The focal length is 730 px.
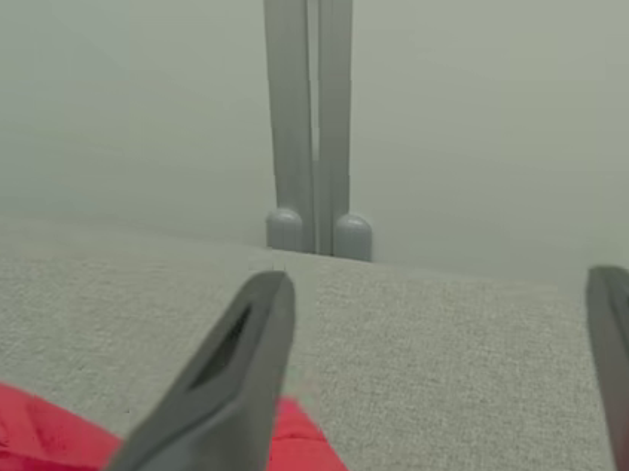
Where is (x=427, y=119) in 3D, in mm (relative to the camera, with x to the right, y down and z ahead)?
(105, -107, 674)

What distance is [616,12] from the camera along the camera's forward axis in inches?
22.84

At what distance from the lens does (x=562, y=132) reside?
2.107ft

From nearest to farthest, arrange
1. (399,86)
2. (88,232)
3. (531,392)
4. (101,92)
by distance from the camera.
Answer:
1. (531,392)
2. (88,232)
3. (399,86)
4. (101,92)

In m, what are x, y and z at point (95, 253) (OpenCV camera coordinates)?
(-0.127, 0.011, 0.452)

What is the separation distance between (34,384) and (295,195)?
1.458 ft

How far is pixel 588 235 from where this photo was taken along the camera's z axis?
0.683m

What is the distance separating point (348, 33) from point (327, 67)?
3.9cm

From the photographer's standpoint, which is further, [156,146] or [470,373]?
[156,146]

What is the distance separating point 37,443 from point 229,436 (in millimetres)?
152

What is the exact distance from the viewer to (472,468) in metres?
0.286

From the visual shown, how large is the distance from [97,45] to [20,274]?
372 millimetres

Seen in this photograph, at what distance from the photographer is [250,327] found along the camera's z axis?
3.89 inches

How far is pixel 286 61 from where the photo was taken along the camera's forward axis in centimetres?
68.9

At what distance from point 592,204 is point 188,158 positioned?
40.4 centimetres

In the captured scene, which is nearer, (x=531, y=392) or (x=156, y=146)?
(x=531, y=392)

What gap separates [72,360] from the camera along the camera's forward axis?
1.149 ft

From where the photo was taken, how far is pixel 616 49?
59.4 centimetres

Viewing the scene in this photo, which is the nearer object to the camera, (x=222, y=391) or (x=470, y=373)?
(x=222, y=391)

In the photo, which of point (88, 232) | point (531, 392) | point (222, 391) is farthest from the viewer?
point (88, 232)

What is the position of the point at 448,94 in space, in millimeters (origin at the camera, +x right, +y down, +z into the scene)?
(121, -128, 657)

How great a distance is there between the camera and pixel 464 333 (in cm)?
37.0
